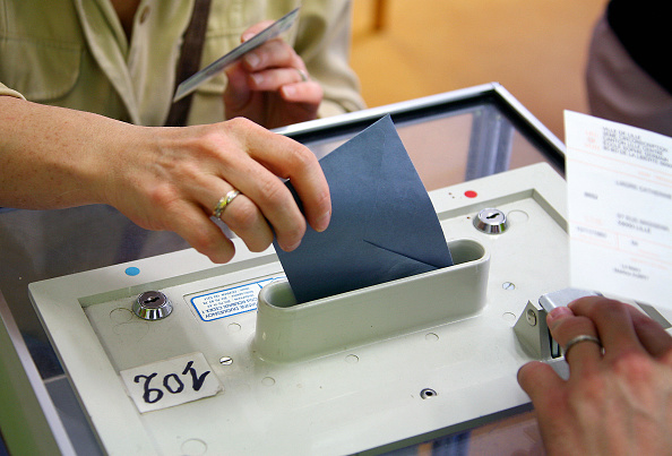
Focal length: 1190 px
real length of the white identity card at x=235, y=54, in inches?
About 4.4 inches, I think.
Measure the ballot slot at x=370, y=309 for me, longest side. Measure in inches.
Estimated 5.7 inches.
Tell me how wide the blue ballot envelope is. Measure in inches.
Around 3.9 inches across.
